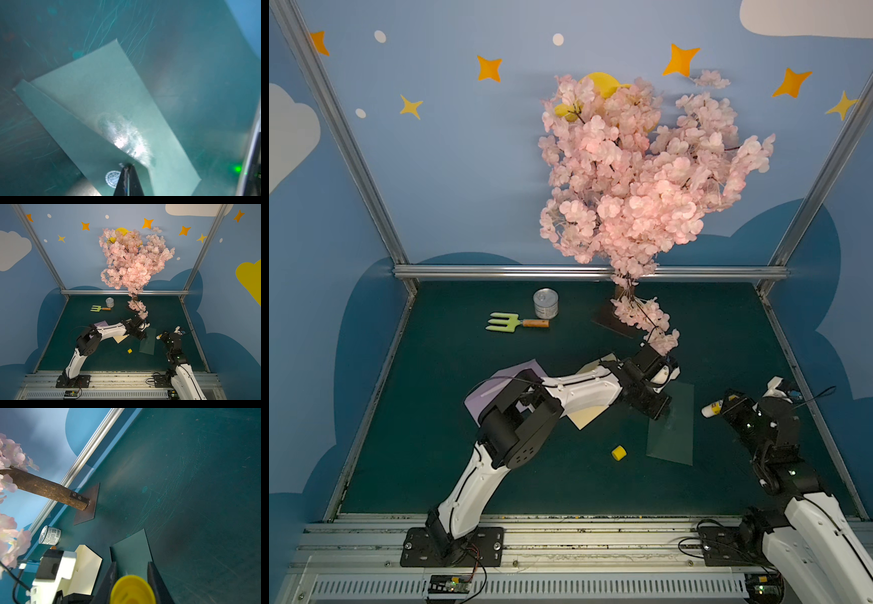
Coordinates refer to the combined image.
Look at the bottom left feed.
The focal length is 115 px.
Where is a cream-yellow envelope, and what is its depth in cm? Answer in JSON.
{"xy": [87, 568], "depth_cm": 33.8}
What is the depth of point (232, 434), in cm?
21.5
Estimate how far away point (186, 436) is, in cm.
28.2
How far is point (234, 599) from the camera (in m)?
0.145
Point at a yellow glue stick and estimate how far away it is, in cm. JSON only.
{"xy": [132, 593], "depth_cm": 7.1}
